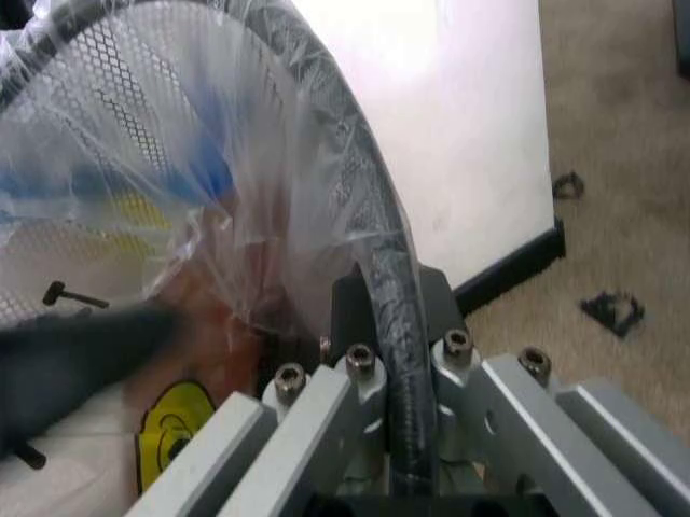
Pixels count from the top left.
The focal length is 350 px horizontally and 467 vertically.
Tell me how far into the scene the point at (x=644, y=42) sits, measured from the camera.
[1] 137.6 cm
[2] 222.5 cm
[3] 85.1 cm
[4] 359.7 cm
3
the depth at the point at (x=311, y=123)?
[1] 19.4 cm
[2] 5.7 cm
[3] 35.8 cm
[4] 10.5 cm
4
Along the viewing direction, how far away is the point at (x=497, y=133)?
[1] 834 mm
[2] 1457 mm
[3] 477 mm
3
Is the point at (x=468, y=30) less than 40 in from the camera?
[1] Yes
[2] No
1
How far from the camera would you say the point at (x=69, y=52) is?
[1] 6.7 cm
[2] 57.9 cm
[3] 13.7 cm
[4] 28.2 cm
3
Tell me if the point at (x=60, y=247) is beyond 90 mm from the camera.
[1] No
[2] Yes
2
